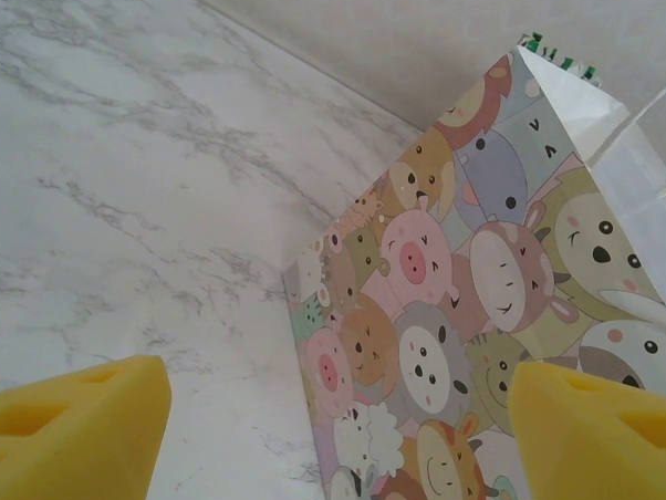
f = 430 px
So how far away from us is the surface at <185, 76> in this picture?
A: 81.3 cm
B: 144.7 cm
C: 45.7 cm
C

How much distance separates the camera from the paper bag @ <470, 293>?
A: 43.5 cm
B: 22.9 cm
B

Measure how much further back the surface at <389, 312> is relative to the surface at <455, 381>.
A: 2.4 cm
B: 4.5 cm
B

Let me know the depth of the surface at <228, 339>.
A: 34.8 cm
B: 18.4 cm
A

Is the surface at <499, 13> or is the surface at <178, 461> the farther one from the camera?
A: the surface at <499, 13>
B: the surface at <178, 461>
A

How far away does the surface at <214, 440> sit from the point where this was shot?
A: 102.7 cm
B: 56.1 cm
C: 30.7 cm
C

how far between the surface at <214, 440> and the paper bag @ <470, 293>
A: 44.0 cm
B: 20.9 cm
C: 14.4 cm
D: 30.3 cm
B

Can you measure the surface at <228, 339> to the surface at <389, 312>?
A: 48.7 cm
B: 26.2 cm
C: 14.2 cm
C

